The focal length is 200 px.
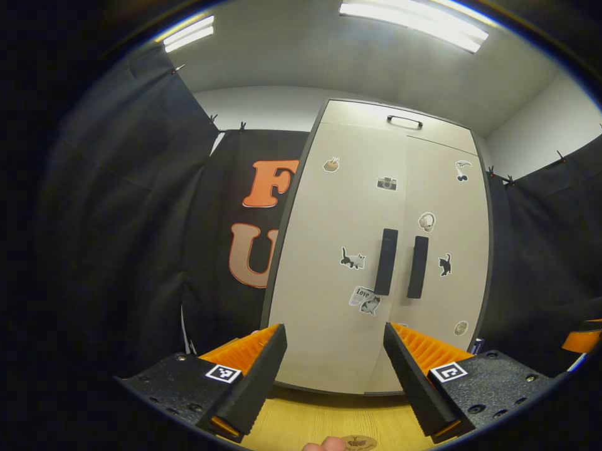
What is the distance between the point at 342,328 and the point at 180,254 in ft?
2.713

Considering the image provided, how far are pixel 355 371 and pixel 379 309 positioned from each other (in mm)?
187

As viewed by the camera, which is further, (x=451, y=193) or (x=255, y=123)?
(x=255, y=123)

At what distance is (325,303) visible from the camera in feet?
1.255

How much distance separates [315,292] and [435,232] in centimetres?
30.9

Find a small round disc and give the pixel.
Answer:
(358, 442)

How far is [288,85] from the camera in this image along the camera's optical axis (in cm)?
144.3

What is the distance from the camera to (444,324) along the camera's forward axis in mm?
314

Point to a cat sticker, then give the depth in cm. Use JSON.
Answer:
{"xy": [352, 258], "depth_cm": 40.0}

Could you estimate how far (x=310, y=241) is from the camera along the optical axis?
16.87 inches

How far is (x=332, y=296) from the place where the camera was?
384 millimetres

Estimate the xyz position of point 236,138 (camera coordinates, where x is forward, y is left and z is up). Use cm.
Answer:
(115.6, 44.4, 63.9)

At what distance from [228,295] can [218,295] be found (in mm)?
59

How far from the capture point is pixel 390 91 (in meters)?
1.225

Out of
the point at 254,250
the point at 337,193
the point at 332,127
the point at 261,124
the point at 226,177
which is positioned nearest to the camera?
the point at 337,193

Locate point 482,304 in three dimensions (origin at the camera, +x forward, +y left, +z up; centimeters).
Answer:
(28.9, -41.4, -21.7)

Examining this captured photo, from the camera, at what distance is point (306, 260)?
1.371 ft

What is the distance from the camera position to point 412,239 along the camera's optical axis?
38.6cm

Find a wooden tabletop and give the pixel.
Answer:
[313,419]

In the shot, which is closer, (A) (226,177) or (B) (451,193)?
(B) (451,193)

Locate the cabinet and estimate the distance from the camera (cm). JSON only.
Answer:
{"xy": [375, 250], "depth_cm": 39.5}
